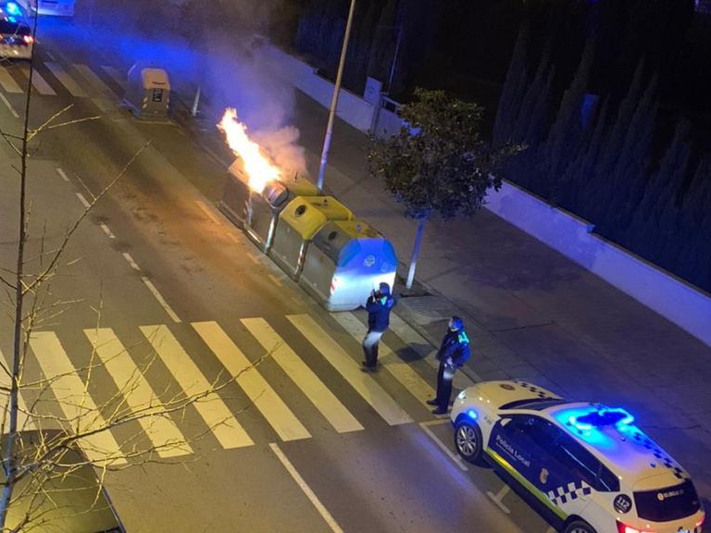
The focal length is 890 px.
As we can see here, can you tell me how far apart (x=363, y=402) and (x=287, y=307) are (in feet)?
10.7

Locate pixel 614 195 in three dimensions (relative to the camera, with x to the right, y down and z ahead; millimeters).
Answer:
(6233, -1706, 21390)

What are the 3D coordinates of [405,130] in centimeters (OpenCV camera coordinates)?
(95, -261, 1696)

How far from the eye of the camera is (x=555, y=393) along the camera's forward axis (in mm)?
14697

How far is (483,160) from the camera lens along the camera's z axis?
16.6m

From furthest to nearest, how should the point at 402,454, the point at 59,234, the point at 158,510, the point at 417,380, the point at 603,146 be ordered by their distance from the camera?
the point at 603,146, the point at 59,234, the point at 417,380, the point at 402,454, the point at 158,510

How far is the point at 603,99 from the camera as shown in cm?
2796

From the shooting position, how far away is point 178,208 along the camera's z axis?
19878 mm

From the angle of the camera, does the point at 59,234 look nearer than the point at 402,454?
No

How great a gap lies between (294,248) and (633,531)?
885 centimetres

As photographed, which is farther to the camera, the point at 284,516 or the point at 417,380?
the point at 417,380

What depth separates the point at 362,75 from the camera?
31.8 metres

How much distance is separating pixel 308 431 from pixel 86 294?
16.9 ft

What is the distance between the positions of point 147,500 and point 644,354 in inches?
407

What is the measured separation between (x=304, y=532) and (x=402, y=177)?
26.4ft

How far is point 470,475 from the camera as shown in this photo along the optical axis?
12278 millimetres

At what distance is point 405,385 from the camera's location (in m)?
14.4

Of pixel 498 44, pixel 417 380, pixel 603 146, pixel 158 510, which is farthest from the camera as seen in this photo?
pixel 498 44

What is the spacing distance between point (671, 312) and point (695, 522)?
28.2 ft

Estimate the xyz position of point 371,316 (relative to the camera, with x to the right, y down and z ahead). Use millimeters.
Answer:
(261, 798, 14284)

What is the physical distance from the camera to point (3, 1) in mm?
30396

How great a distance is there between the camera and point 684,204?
2009cm

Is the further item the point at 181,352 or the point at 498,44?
the point at 498,44
